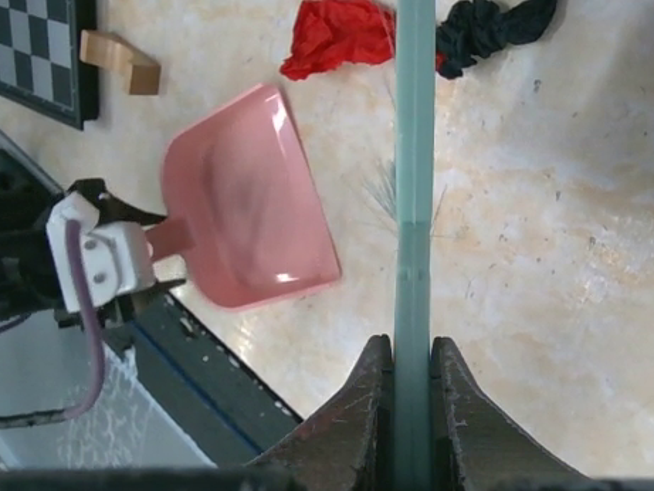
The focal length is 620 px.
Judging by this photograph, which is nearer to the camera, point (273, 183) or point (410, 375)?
point (410, 375)

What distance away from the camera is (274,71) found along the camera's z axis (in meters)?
0.431

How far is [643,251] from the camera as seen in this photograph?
0.903 ft

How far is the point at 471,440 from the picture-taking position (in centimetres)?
8.6

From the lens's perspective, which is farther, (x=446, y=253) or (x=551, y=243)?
(x=446, y=253)

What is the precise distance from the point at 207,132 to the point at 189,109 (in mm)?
28

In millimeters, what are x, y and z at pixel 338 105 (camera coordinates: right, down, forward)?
(9, -88, 397)

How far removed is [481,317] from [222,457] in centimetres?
32.1

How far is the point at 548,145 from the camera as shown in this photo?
0.301m

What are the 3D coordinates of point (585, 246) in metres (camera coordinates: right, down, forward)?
(0.131, 0.000, 0.296)

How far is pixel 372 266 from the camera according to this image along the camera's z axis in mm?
402

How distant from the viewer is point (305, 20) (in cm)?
38.8

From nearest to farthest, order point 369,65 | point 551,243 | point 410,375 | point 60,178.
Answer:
point 410,375
point 551,243
point 369,65
point 60,178

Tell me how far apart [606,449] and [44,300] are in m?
0.362

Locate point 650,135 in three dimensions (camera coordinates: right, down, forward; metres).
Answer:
(0.149, -0.051, 0.264)

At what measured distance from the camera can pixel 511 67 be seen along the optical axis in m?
0.308

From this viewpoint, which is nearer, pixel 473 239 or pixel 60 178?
pixel 473 239

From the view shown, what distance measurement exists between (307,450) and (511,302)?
0.883ft

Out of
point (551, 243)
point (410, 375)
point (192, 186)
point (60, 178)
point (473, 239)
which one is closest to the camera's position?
point (410, 375)

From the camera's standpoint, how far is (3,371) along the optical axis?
2.967ft

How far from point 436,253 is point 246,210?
0.174 metres

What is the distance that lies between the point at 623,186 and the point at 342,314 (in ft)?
0.708

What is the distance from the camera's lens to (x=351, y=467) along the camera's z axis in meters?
0.078
